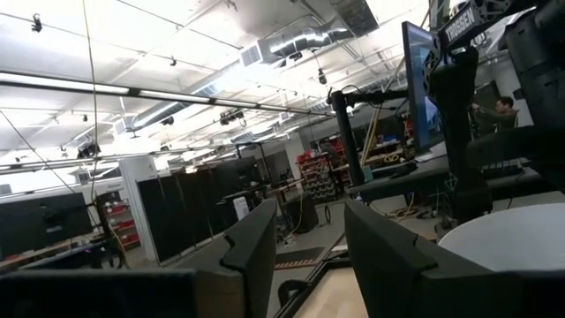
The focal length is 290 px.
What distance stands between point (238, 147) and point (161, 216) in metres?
1.777

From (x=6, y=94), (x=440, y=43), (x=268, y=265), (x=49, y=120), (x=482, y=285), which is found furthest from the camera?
(x=49, y=120)

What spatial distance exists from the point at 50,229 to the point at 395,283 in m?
3.461

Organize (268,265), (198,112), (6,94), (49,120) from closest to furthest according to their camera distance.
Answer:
(268,265) → (6,94) → (49,120) → (198,112)

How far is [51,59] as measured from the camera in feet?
10.339

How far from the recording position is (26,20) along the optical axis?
2655mm

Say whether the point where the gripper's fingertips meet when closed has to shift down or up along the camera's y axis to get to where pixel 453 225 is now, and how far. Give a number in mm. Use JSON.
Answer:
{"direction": "down", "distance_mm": 123}

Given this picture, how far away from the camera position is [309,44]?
3.579m

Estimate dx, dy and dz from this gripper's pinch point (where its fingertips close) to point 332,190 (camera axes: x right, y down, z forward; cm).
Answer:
(76.4, 44.9, 458.8)

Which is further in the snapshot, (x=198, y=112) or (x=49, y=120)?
(x=198, y=112)

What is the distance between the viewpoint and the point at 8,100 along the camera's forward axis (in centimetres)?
358.5

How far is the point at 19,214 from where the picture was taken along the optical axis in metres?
2.514

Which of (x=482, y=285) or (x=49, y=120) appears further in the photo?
(x=49, y=120)

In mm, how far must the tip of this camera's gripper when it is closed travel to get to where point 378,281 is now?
39

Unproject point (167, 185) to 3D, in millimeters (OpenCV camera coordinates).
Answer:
(-1876, 369, 4538)

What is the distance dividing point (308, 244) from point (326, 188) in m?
1.167

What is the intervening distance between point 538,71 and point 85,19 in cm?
361.3

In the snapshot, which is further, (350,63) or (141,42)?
(350,63)

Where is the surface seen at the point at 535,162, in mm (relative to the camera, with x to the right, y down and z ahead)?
(242, 1, 273)

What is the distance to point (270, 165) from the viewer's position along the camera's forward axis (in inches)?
203.81

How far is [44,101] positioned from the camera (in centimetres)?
378.9

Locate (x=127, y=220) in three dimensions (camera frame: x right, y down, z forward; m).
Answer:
(-2.517, 0.935, 4.535)

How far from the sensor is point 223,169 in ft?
15.734

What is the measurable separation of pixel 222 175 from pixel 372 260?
15.794 ft

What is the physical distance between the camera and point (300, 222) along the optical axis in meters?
4.564

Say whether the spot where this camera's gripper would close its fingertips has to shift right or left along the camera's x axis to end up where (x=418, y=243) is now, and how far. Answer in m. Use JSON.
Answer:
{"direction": "right", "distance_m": 0.023}

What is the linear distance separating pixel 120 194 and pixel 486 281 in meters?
5.400
